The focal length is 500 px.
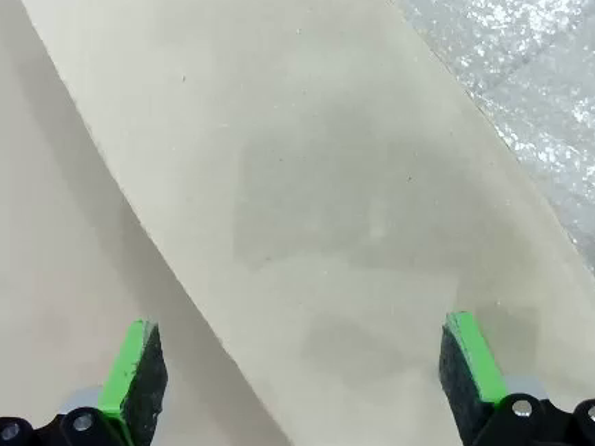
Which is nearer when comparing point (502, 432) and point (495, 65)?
point (502, 432)

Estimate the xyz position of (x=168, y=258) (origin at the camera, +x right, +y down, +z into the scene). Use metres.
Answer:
(-0.053, 0.015, 0.200)

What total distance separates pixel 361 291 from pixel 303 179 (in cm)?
4.2

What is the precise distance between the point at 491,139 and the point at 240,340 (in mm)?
119

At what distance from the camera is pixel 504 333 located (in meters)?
0.15

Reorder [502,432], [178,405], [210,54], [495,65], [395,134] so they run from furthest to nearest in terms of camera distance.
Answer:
[178,405] > [495,65] > [210,54] > [395,134] > [502,432]

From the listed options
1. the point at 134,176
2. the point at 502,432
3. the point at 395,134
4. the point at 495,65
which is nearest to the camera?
the point at 502,432

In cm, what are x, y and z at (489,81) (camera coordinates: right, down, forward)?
(9.4, -6.8, 22.5)

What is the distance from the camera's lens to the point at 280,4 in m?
0.16

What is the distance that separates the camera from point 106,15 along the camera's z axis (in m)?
0.19

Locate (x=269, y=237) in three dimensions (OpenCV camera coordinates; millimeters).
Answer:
(-10, 5, 177)

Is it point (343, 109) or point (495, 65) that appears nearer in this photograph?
point (343, 109)

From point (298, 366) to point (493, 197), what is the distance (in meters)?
0.09

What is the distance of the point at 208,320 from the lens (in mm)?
197

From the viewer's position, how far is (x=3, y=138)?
267 millimetres

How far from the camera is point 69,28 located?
20.3cm

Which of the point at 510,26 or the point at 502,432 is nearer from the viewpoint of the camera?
the point at 502,432

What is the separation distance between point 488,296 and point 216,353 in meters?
0.15

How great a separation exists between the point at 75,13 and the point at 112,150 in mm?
69

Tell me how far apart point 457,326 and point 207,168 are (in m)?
0.11

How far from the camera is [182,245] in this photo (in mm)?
195

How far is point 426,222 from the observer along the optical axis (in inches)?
5.93

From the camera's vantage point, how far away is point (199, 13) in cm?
17.0
